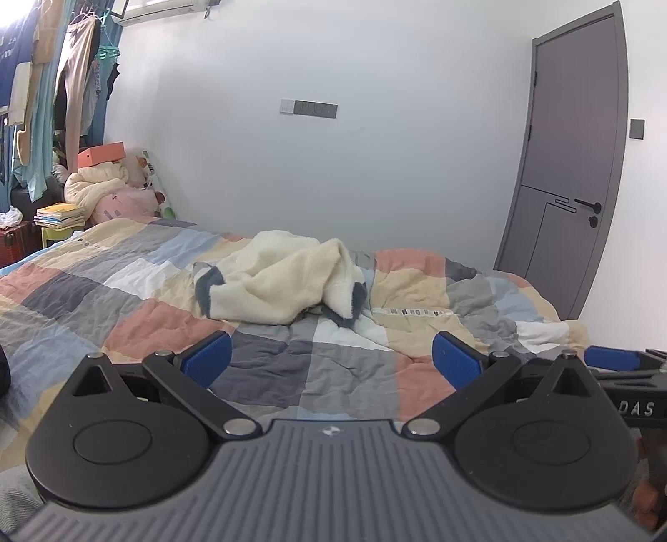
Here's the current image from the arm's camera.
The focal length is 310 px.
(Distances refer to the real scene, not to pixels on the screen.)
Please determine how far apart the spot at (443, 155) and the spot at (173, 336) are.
approx. 6.0 feet
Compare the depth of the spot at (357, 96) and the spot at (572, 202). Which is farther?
the spot at (357, 96)
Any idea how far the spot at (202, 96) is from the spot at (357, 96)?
approx. 3.3 feet
